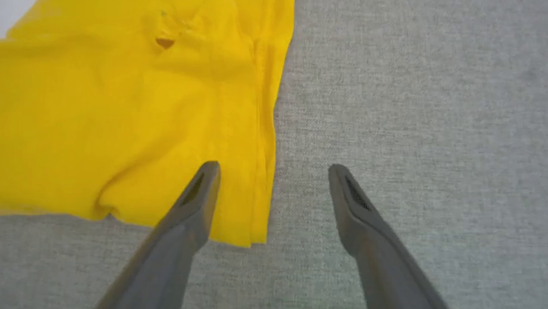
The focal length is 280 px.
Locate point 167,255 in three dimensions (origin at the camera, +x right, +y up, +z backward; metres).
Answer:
(-0.026, -0.025, -0.067)

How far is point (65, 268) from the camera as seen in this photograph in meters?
0.11

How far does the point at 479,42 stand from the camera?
139mm

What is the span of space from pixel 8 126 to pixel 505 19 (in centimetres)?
25.2

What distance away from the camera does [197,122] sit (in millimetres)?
118

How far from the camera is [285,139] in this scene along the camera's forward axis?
123 mm

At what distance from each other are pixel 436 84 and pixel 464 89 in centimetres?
1.3

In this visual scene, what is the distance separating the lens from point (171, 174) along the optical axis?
0.369ft

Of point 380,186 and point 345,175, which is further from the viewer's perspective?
point 380,186

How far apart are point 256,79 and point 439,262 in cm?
10.8

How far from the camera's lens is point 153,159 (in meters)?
0.11

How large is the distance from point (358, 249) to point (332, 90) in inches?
2.93

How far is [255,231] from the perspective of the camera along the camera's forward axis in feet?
0.37

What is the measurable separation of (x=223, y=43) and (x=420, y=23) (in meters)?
0.10

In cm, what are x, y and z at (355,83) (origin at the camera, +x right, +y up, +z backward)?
(3.8, 3.3, -13.0)

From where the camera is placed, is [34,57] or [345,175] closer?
[345,175]

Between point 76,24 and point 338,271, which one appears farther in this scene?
point 76,24

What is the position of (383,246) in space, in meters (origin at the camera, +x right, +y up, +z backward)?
(0.028, -0.024, -0.073)

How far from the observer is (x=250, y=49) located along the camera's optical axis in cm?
12.7

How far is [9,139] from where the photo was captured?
0.380ft

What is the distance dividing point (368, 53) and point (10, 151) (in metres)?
0.17
